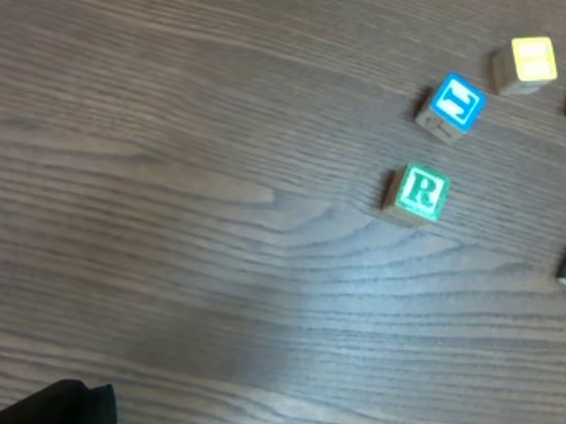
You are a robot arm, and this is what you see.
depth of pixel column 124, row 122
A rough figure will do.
roughly 14 in

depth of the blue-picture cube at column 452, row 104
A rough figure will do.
roughly 13 in

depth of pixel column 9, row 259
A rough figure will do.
roughly 13 in

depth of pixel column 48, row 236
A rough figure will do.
roughly 13 in

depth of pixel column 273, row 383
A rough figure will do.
roughly 13 in

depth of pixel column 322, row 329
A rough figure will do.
roughly 13 in

